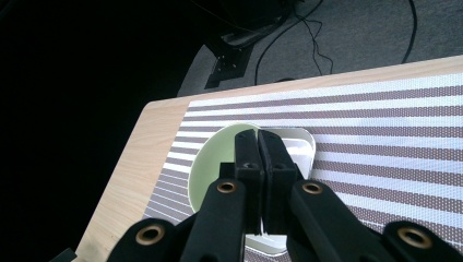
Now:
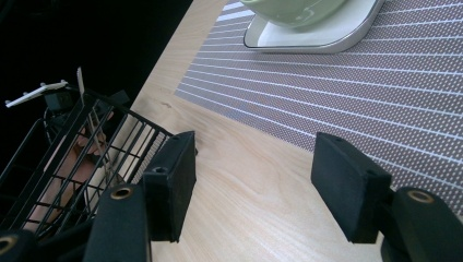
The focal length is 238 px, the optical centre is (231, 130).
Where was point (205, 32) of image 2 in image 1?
[154, 176]
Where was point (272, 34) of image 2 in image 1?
hidden
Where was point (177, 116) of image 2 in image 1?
out of view
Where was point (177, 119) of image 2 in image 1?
out of view
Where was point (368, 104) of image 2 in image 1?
out of view
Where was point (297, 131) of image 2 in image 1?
out of view
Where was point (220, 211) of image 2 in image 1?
out of view
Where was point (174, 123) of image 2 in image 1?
out of view
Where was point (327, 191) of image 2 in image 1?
on the gripper
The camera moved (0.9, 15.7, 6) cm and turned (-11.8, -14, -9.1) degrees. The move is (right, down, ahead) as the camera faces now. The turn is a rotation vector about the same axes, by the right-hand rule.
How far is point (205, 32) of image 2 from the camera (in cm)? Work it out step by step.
Match in image 1: (154, 176)
Lens distortion: small
With the camera's turn undone = (154, 176) rotated by (11.8, 14, 9.1) degrees = (213, 118)
Shift in y = 118 - 32 = 86 px
Pixels from centre = 118 - 130 = -12 px
Depth = (focal length × move down - pixels from centre × move ahead) / shift = (238 × 15.7 - (-12) × 6) / 86 = (3736.6 - (-72)) / 86 = 3808.6 / 86 = 44.3 cm
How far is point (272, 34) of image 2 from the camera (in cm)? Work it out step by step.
Match in image 1: hidden, so can't triangulate
Depth by eye ≈ 28.0 cm
